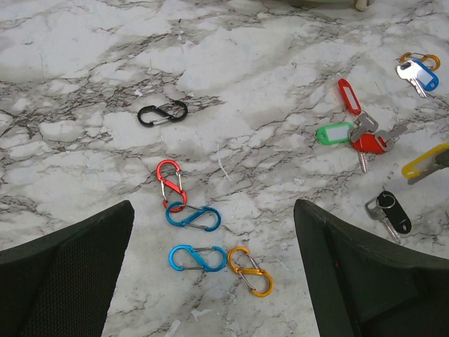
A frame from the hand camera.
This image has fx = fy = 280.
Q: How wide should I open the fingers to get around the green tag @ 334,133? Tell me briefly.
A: The green tag @ 334,133 is roughly 2.2 cm across.
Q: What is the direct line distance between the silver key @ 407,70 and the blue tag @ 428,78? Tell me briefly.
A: The real-world distance between the silver key @ 407,70 and the blue tag @ 428,78 is approximately 2.8 cm.
